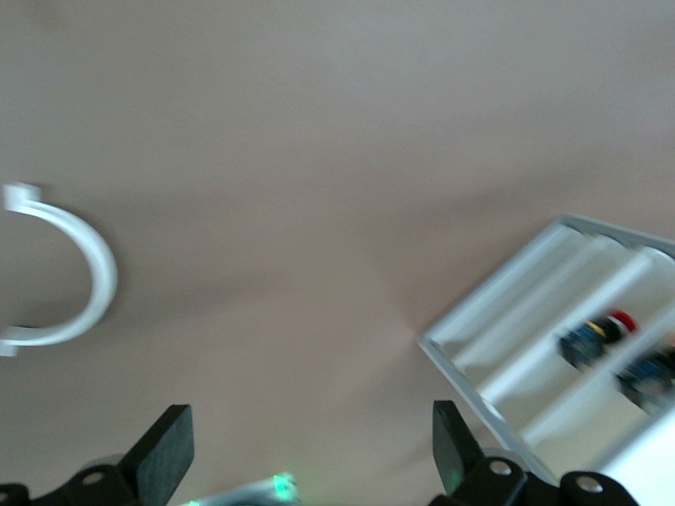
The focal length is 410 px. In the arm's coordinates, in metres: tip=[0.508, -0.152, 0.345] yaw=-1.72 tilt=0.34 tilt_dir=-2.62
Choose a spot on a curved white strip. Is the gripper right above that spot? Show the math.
Curved white strip: at (22, 197)
Going straight down, the gripper lands at: (268, 211)
Error right in the picture ≈ -0.244 m
Error up in the picture ≈ 0.037 m
Picture right, in the arm's axes = (cos(yaw), sin(yaw)) = (cos(-1.72), sin(-1.72)) = (-0.149, -0.989)
Picture up, in the arm's axes = (-sin(yaw), cos(yaw)) = (0.989, -0.149)
Move = error right × picture right + error up × picture up = -0.244 × (-0.149, -0.989) + 0.037 × (0.989, -0.149) = (0.073, 0.236) m
Target = tip + move = (0.508, -0.152) + (0.073, 0.236) = (0.581, 0.084) m
Length of the move = √(0.073² + 0.236²) = 0.247 m
Lined up (within 0.02 m)? 0.247 ≥ 0.02, so no
